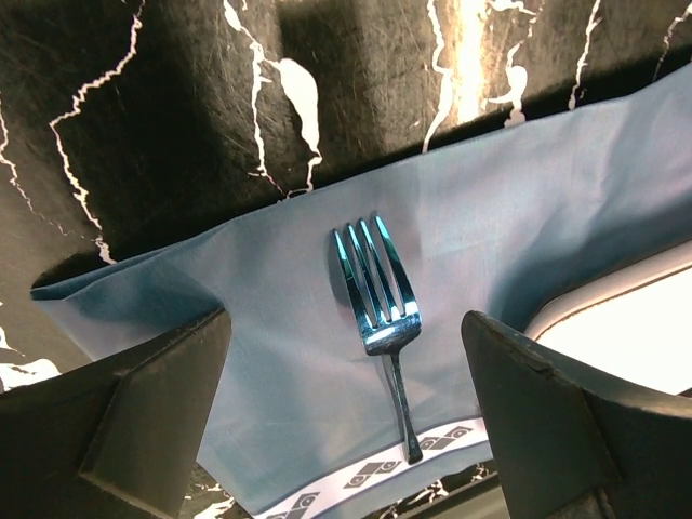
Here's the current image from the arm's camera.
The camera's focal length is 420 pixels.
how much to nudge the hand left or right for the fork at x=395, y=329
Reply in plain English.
Best guess: 0.019 metres right.
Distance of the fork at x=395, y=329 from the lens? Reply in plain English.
0.154 metres.
